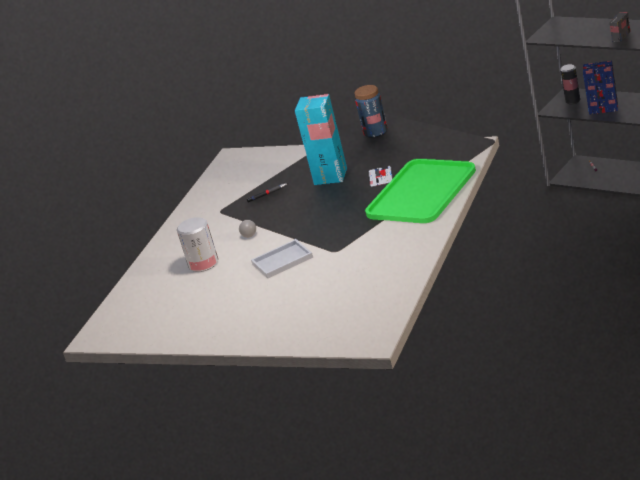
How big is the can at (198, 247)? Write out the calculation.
True size ≈ 12.4 cm
Edge pixels: (189, 219), (205, 270)
Size in pixels = √((205 - 189)² + (270 - 219)²) = 53 px
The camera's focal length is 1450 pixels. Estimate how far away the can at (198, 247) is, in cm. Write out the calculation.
Distance = focal length × true size / size in pixels = 1450 × 12.4 / 53 = 339.2 cm
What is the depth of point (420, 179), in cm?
353.3
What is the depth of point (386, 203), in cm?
346.8
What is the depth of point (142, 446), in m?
4.445
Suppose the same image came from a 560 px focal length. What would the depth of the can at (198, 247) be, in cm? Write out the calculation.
Distance = focal length × true size / size in pixels = 560 × 12.4 / 53 = 131.0 cm
